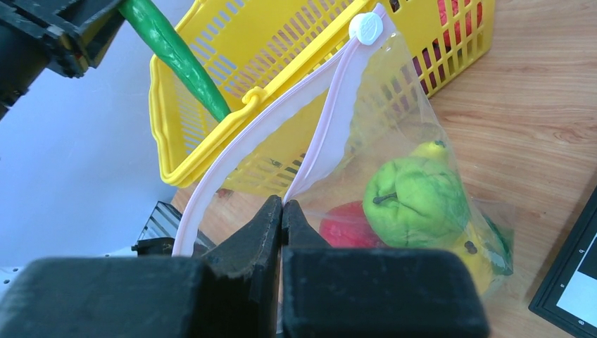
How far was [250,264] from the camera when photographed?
2.77 inches

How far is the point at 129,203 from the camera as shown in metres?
0.754

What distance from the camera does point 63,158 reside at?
633 mm

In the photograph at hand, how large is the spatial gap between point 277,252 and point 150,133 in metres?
0.740

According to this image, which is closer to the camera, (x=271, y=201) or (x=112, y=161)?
(x=271, y=201)

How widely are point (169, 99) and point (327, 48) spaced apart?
28.4cm

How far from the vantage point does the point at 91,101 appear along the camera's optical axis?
63.9 centimetres

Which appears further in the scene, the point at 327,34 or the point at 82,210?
the point at 82,210

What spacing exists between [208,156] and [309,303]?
0.312 m

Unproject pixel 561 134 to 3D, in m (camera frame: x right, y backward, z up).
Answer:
(0.304, -0.341, 0.038)

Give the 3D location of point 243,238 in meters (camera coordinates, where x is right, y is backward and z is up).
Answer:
(-0.016, -0.092, -0.022)

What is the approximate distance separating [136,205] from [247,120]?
0.601m

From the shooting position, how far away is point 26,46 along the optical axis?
0.830ft

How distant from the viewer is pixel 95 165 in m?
0.678

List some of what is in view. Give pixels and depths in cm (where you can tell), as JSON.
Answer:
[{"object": "pink zipper", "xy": [317, 141], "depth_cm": 14.2}, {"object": "green fruit", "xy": [412, 201]}]

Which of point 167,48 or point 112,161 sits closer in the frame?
point 167,48

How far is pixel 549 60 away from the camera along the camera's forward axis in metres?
0.376

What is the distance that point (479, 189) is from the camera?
14.54 inches
